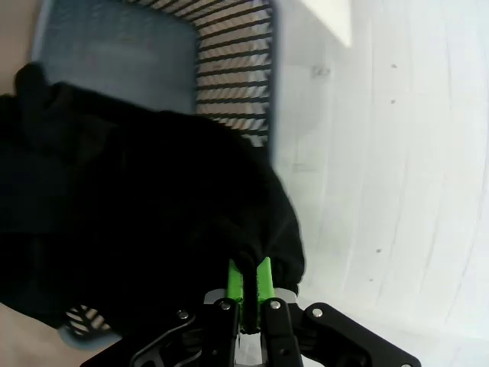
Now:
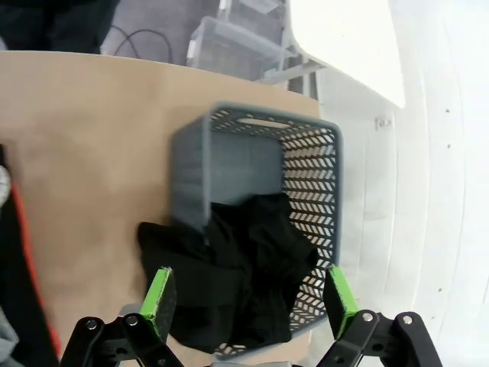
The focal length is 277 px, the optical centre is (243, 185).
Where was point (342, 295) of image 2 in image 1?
on the gripper
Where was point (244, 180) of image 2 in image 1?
[137, 66]
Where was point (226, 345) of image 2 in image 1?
[95, 312]
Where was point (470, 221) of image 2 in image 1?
[412, 180]
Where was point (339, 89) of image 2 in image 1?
hidden
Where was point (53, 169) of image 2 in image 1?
out of view
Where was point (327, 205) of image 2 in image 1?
[254, 102]
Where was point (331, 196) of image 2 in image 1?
[261, 88]
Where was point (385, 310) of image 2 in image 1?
[317, 270]
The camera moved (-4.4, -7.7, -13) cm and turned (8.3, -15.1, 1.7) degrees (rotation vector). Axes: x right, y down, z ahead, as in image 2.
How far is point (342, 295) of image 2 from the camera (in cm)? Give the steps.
In image 1: it moves with the camera, so can't triangulate
Depth ≈ 10.8 cm
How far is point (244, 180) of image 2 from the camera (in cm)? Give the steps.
In image 1: (137, 66)
Lens distortion: too large to triangulate
Depth ≈ 43.6 cm
